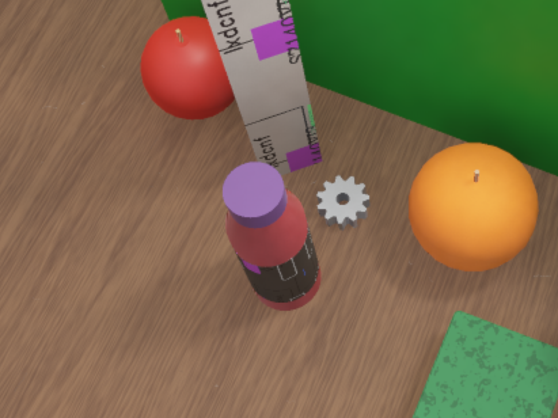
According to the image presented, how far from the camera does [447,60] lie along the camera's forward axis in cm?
49.8

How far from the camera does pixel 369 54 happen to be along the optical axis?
534mm

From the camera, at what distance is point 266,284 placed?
49.7cm

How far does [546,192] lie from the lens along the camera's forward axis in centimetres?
54.5

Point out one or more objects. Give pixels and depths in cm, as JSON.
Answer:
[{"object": "box", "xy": [254, 33], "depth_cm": 44.2}, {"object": "gear", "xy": [340, 194], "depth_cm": 55.4}]

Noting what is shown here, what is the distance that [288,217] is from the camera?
45.1 cm

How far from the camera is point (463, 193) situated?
479 mm

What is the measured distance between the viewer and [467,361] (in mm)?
478

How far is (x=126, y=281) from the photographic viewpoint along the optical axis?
0.560 meters
